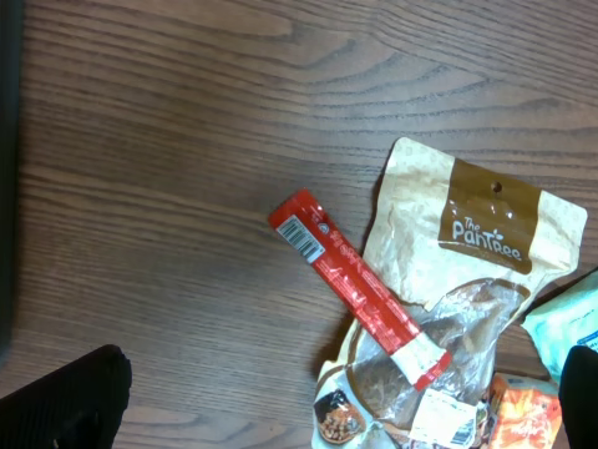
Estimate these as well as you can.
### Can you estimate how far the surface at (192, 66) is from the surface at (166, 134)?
About 4.4 centimeters

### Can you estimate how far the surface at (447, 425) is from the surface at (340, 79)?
About 24.7 centimeters

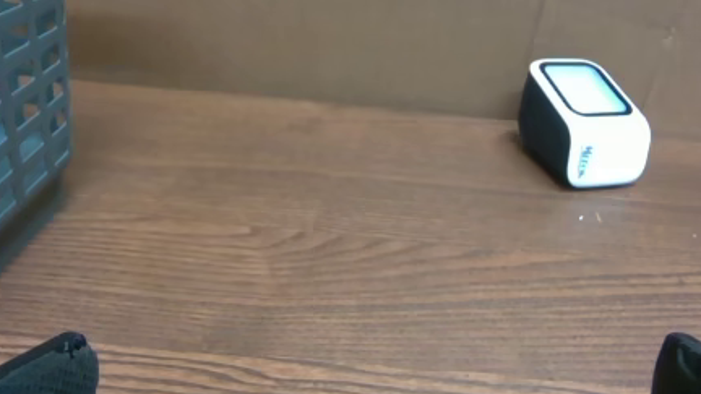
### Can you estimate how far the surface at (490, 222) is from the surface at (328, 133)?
About 20.4 centimeters

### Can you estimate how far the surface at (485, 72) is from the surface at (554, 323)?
About 34.6 centimeters

